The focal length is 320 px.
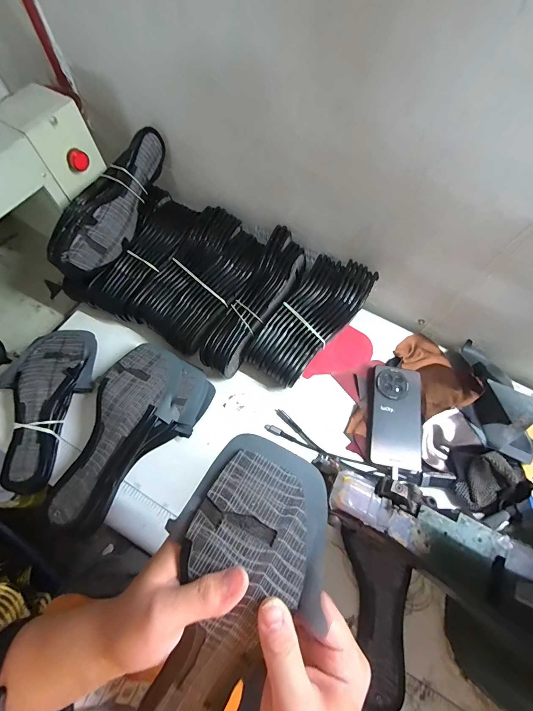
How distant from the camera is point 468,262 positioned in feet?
1.556

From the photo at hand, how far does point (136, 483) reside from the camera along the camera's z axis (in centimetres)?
47.2

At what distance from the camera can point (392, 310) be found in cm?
63.9

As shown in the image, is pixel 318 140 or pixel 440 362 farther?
pixel 440 362

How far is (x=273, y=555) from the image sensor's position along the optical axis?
0.780 ft

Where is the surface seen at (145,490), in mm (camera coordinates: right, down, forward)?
(-176, 196, 471)

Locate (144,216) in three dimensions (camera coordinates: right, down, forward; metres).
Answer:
(-0.211, -0.242, 0.564)

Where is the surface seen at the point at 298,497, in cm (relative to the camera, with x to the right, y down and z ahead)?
(2.4, 10.8, 24.6)

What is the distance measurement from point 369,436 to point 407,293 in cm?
26.7

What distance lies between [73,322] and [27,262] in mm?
239

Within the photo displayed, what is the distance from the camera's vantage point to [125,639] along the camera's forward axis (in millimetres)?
215

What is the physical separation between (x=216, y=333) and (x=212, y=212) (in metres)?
0.223

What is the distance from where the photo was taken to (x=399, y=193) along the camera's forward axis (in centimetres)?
43.6

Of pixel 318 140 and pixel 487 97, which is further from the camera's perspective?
pixel 318 140

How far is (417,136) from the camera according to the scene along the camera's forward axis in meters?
0.372

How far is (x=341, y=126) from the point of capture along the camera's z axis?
426 millimetres

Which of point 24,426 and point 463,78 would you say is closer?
point 463,78

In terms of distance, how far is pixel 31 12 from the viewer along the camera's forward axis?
1.610 ft

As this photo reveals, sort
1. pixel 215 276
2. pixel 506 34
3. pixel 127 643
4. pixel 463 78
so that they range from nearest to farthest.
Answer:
pixel 127 643
pixel 506 34
pixel 463 78
pixel 215 276

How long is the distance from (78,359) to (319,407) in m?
0.390

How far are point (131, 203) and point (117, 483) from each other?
426 mm

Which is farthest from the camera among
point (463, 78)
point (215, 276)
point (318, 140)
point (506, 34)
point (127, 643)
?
point (215, 276)

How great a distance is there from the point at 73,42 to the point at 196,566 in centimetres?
74.0
